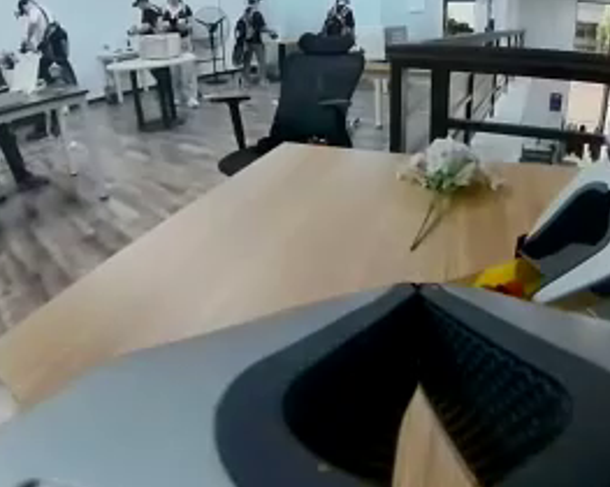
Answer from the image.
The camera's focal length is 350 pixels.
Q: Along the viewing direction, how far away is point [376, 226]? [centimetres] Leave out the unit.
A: 59.6
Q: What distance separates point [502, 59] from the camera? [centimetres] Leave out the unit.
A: 72.6
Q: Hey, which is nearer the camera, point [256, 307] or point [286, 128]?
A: point [256, 307]
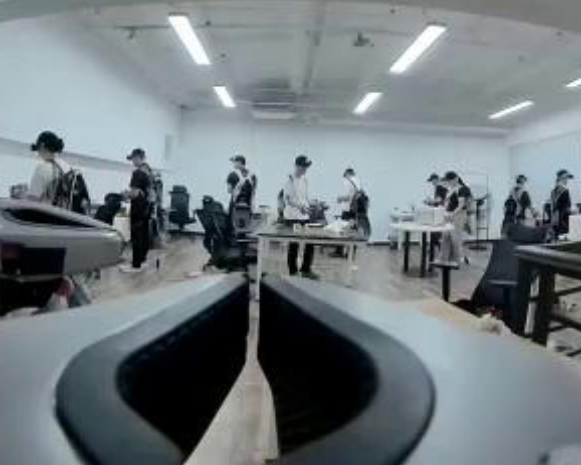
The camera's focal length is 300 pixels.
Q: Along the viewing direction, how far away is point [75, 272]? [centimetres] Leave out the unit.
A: 18.6
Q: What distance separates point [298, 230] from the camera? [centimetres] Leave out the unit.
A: 375.7
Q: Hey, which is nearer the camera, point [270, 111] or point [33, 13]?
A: point [33, 13]
